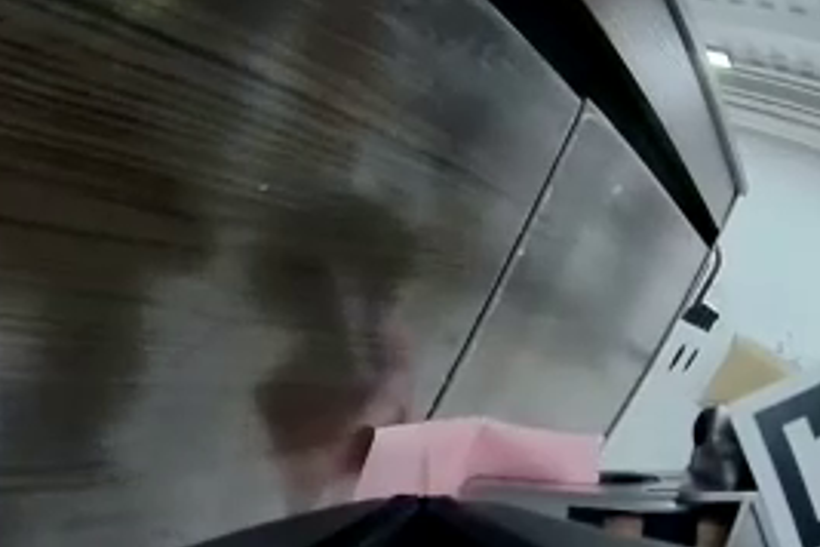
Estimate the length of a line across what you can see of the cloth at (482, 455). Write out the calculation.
Physical span ≈ 11.4 cm
Opposite edges: (362, 460), (599, 452)
Span in the image = √((599 - 362)² + (460 - 452)²) = 237 px
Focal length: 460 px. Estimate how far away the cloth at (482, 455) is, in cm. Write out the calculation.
Distance = focal length · physical span / span in the image = 460 · 11.4 / 237 = 22.1 cm
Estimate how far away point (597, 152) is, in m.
0.235
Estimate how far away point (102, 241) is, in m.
0.104
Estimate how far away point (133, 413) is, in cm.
13.0
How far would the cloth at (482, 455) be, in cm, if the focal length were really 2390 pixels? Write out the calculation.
Distance = focal length · physical span / span in the image = 2390 · 11.4 / 237 = 115.0 cm
